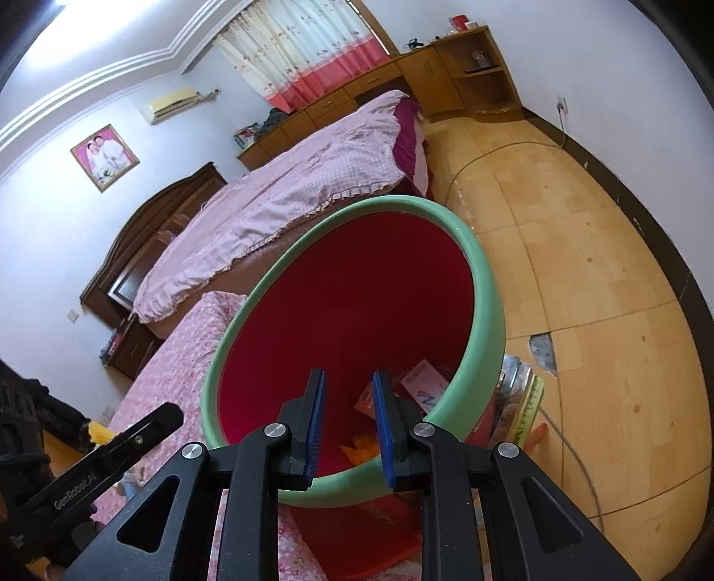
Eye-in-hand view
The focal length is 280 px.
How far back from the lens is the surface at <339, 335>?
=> Roughly 329mm
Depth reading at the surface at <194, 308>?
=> Roughly 460mm
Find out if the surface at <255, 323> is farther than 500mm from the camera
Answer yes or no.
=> No
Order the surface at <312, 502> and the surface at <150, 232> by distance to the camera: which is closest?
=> The surface at <312, 502>
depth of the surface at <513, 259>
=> Roughly 831mm
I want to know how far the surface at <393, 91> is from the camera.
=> Roughly 1528mm
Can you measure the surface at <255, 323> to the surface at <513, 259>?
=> Roughly 884mm
